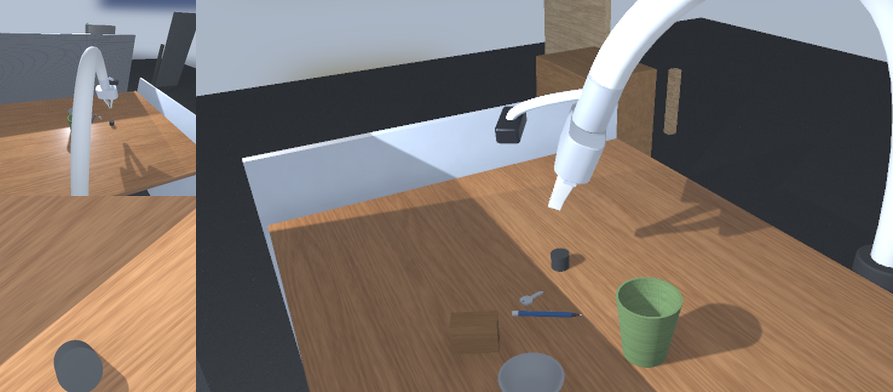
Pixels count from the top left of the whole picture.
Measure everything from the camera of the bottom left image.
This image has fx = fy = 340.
the depth at the spot at (112, 227)? [inches] A rough figure will do. Just the number.

10

The cylinder at pixel (77, 367) — depth? [inches] A rough figure will do. Just the number.

9

Estimate depth: the spot at (179, 369). [inches] A rough figure will do. Just the number.

10

how far away is the spot at (37, 215) from the camera in this shot
[inches] A rough figure will do. Just the number.

9

